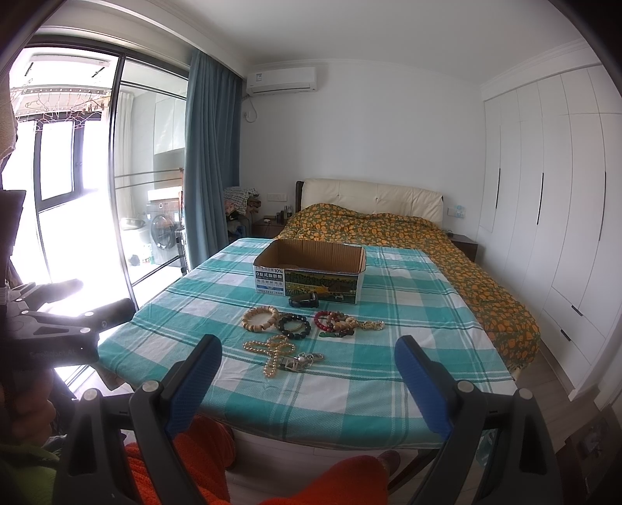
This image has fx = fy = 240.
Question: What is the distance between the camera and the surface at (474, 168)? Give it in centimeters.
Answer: 228.9 centimeters

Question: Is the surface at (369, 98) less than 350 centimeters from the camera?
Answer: yes

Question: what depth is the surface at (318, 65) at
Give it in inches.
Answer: 84.5 inches

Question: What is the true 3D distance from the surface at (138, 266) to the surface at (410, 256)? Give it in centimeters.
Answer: 315.9 centimeters

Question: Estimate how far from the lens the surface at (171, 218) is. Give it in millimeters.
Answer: 2339 millimeters

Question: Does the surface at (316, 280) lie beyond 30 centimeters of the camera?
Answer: yes

